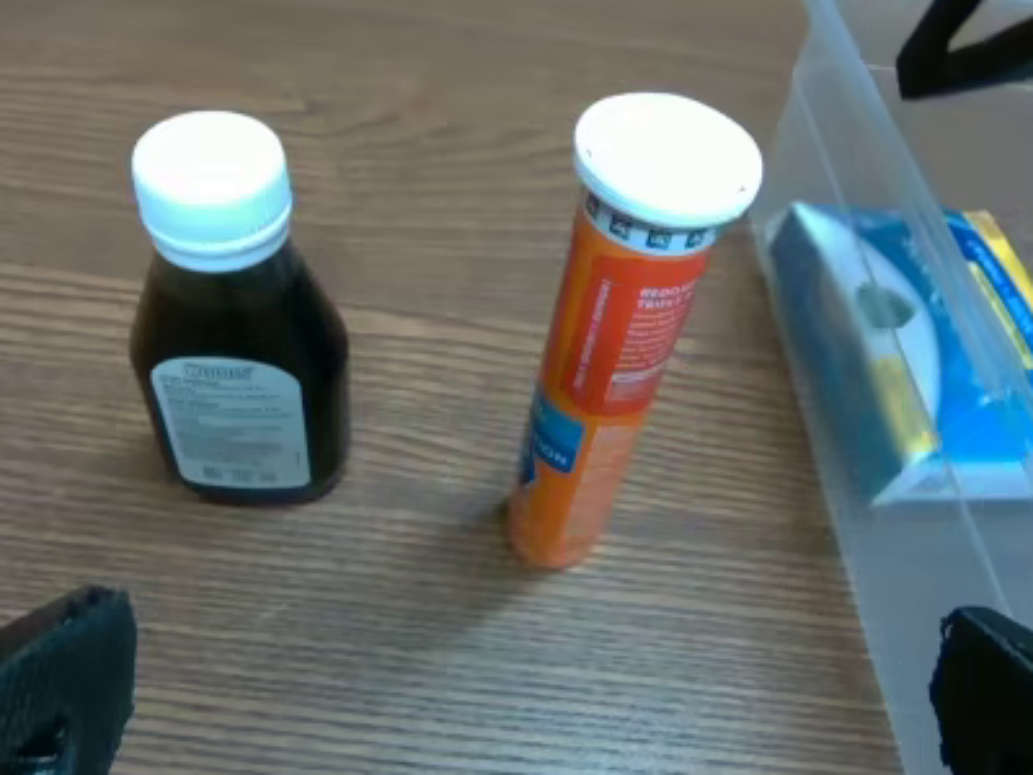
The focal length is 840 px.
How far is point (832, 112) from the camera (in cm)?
28.1
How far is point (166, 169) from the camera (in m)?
0.163
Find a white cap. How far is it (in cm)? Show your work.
Pixel: (210, 169)
Edge pixels: (211, 112), (211, 269)
Size in the image = 269 − 112 = 157 px
Physical size ≈ 3.3 cm
Depth = focal length × physical size ÷ size in the image = 840 × 3.3 ÷ 157 = 17.7 cm
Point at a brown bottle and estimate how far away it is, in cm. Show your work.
Pixel: (238, 334)
Edge pixels: (140, 307), (334, 307)
Size in the image = 334 − 140 = 194 px
Physical size ≈ 4.3 cm
Depth = focal length × physical size ÷ size in the image = 840 × 4.3 ÷ 194 = 18.6 cm
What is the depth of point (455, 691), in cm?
21.2
